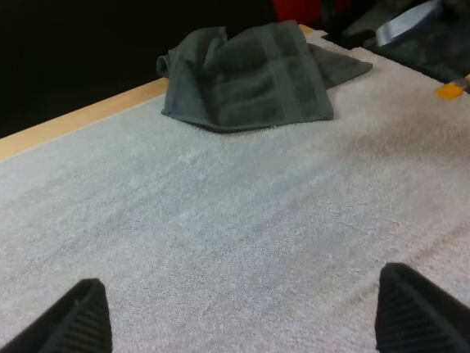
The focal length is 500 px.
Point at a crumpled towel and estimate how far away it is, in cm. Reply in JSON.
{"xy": [253, 79], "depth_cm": 74.4}
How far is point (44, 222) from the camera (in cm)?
48.7
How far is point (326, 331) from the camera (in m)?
0.43
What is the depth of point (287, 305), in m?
0.45
